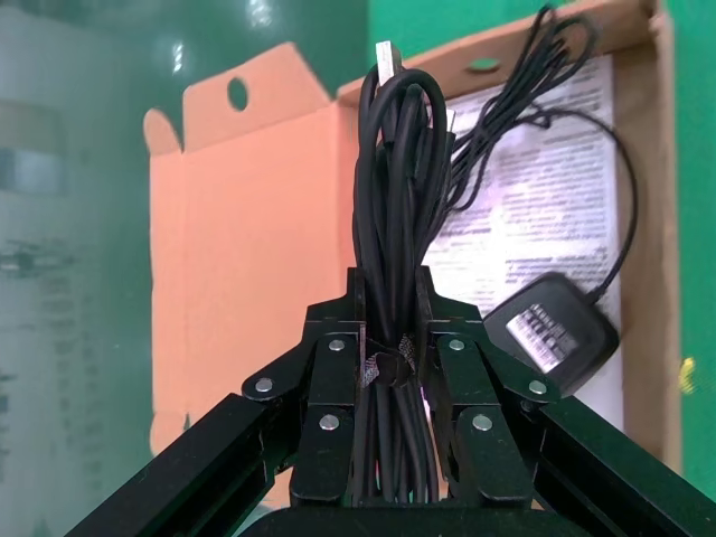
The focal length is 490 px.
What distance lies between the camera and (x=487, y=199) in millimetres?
269

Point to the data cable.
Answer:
[397,190]

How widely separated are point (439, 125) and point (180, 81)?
40.4 centimetres

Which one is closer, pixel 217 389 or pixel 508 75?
pixel 508 75

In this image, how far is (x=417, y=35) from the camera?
0.976 feet

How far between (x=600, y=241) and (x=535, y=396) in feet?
0.51

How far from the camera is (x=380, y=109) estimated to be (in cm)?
14.4

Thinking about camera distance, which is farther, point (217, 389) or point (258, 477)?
point (217, 389)

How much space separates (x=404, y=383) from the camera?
0.493ft

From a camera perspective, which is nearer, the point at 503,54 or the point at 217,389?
the point at 503,54

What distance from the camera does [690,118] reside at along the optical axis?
20.7 cm

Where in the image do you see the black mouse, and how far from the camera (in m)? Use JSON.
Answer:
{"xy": [550, 332], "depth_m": 0.240}

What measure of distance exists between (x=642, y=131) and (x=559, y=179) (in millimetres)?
41

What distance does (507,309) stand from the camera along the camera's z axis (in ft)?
0.82

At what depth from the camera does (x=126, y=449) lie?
0.59 m

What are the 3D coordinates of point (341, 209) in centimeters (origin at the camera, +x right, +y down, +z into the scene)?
(-1.1, -3.9, 32.8)

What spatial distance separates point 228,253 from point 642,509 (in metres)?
0.37

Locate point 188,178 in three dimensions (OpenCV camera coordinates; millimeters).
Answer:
(-158, -84, 455)

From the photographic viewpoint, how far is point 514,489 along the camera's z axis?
0.08 metres
